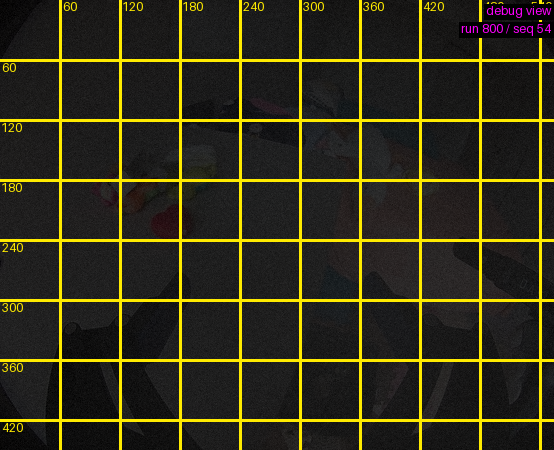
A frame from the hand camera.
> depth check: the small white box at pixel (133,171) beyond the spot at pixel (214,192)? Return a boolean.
False
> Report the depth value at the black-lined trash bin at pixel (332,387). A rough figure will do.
The black-lined trash bin at pixel (332,387) sits about 62 cm away.
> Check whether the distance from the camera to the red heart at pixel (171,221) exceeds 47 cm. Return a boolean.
False
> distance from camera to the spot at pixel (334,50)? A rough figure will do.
203 cm, roughly.
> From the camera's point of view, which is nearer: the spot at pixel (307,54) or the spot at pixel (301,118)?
Looks like the spot at pixel (301,118).
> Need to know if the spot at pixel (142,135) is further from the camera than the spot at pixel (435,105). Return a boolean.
False
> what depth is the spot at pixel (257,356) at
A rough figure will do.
Depth: 14 cm.
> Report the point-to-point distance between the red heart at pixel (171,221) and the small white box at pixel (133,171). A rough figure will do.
Estimated: 10 cm.
